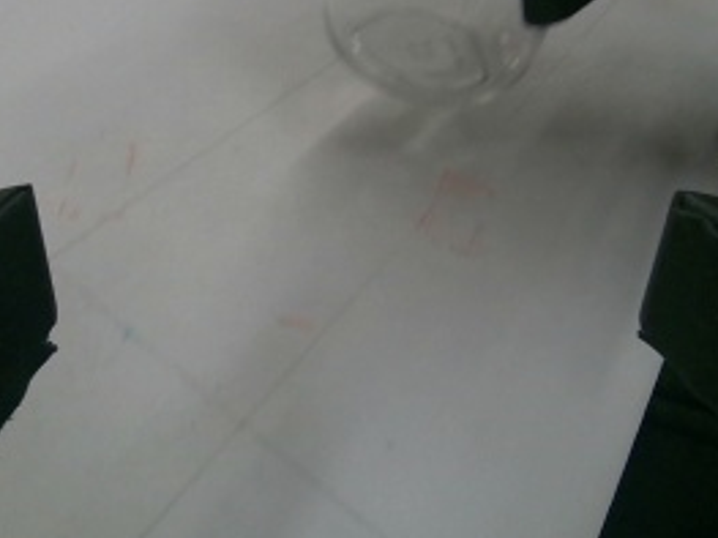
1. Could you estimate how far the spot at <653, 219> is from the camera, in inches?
11
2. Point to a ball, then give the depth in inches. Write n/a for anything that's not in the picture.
n/a
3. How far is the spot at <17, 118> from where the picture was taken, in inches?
9
